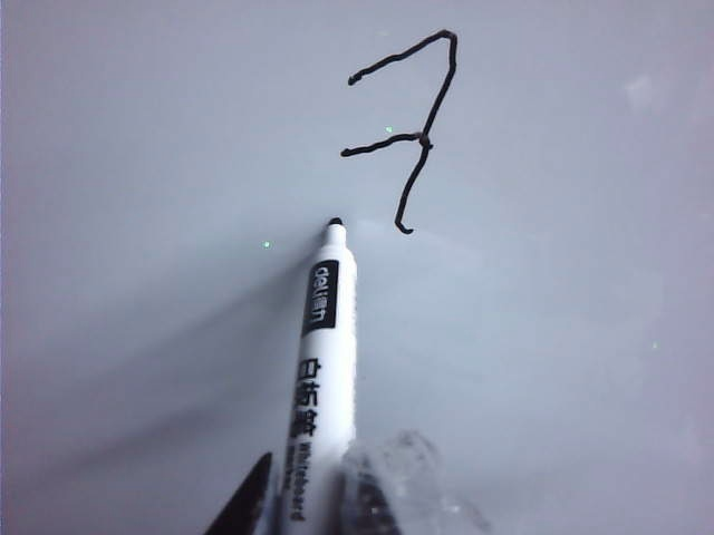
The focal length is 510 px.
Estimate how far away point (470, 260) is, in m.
0.16
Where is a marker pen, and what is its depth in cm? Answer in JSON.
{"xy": [320, 431], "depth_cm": 10.1}
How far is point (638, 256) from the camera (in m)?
0.14
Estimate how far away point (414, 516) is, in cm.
8.3
